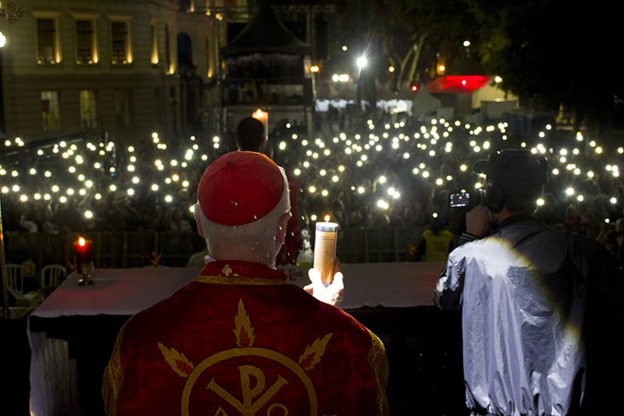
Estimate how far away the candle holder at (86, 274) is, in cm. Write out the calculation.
Endpoints: (86, 262), (86, 285)
Physical span ≈ 14.8 cm
Span in pixels = 285 - 262 = 23 px
Focal length ≈ 730 px
Depth = focal length × physical span / span in pixels = 730 × 14.8 / 23 = 469.7 cm
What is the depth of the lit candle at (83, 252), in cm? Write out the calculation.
Endpoints: (81, 236), (83, 263)
Physical span ≈ 17.9 cm
Span in pixels = √((83 - 81)² + (263 - 236)²) = 27 px
Depth = focal length × physical span / span in pixels = 730 × 17.9 / 27 = 484.0 cm
